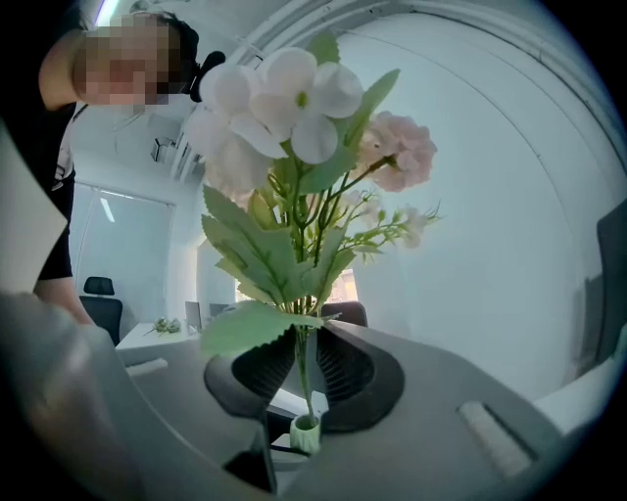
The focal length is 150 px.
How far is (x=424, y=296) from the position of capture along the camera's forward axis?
0.226m

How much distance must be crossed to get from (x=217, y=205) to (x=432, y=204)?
34.2 cm

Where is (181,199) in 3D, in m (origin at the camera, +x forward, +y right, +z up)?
(1.516, -1.707, 0.643)

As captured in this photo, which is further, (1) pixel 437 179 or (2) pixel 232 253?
(1) pixel 437 179

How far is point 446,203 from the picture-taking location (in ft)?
0.730

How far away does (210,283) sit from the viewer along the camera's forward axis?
3.924 ft

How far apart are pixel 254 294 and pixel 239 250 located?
3.5 centimetres

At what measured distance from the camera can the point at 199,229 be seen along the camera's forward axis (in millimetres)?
1487

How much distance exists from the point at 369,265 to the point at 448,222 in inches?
6.94

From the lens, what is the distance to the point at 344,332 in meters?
0.080

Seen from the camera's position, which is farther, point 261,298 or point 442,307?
point 442,307

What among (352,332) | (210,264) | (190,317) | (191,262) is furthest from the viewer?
(191,262)

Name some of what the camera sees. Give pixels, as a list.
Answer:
- vase (307, 433)

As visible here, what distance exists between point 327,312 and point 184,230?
2087 mm

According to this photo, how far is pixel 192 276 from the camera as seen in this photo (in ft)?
4.879

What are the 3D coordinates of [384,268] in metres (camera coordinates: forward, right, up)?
(0.276, 0.143, -0.041)

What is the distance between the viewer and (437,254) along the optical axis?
0.735ft

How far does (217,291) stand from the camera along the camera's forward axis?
3.490ft
